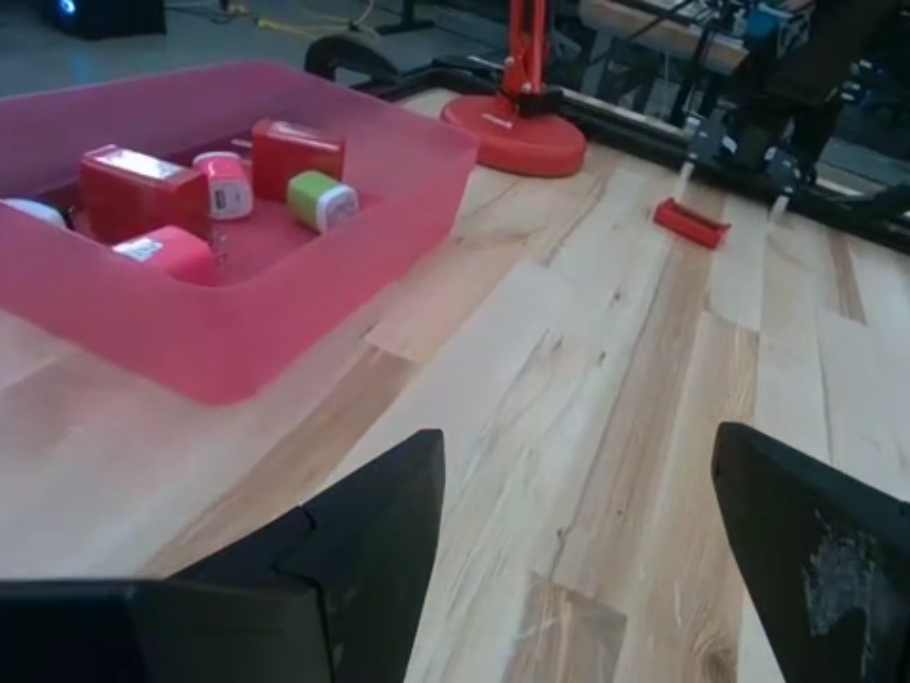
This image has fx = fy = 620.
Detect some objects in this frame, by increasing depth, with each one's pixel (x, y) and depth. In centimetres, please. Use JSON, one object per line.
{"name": "red box", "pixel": [126, 194], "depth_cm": 31.8}
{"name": "red box", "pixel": [281, 150], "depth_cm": 40.2}
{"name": "red plastic block", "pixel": [670, 213], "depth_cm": 55.4}

